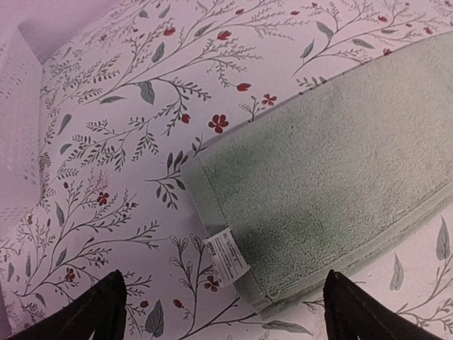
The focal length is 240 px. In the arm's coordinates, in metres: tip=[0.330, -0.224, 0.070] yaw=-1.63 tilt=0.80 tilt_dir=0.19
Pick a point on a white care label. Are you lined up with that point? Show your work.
White care label: pixel (228, 261)
Spot straight below the gripper: (245, 274)
Gap right in the picture ~ -0.009 m
Gap up in the picture ~ 0.010 m
Picture right, in the arm's axes = (cos(yaw), sin(yaw)) = (cos(-1.63), sin(-1.63)) = (-0.059, -0.998)
Picture up, in the arm's axes = (-sin(yaw), cos(yaw)) = (0.998, -0.059)
Move = gap right * picture right + gap up * picture up = -0.009 * (-0.059, -0.998) + 0.010 * (0.998, -0.059) = (0.011, 0.008) m
New position = tip + move = (0.330, -0.224) + (0.011, 0.008) = (0.341, -0.216) m
Length of the move = sqrt(0.011**2 + 0.008**2) = 0.014 m
Lined up (within 0.02 m)? 0.014 < 0.02, so yes
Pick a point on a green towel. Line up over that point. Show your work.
Green towel: pixel (318, 187)
Spot straight below the gripper: (245, 274)
Gap right in the picture ~ 0.050 m
Gap up in the picture ~ 0.056 m
Picture right, in the arm's axes = (cos(yaw), sin(yaw)) = (cos(-1.63), sin(-1.63)) = (-0.059, -0.998)
Picture up, in the arm's axes = (-sin(yaw), cos(yaw)) = (0.998, -0.059)
Move = gap right * picture right + gap up * picture up = 0.050 * (-0.059, -0.998) + 0.056 * (0.998, -0.059) = (0.053, -0.053) m
New position = tip + move = (0.330, -0.224) + (0.053, -0.053) = (0.383, -0.277) m
Length of the move = sqrt(0.053**2 + (-0.053)**2) = 0.075 m
Lined up before moving (within 0.02 m)? 0.075 >= 0.02, so no
